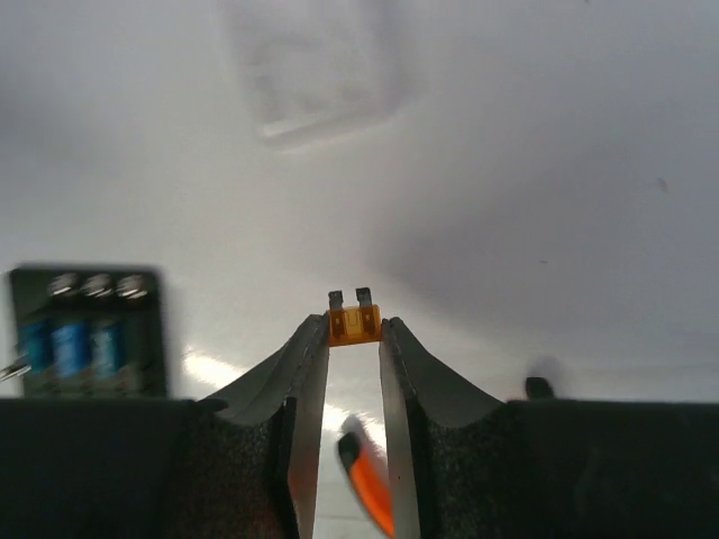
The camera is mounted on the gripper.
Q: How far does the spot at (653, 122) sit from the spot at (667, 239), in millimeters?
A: 46 mm
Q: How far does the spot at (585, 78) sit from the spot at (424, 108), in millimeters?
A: 61 mm
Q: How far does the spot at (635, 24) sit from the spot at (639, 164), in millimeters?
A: 51 mm
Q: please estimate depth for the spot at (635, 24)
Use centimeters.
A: 16.0 cm
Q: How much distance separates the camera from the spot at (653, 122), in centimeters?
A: 16.6 cm
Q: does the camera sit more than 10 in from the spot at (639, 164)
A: No
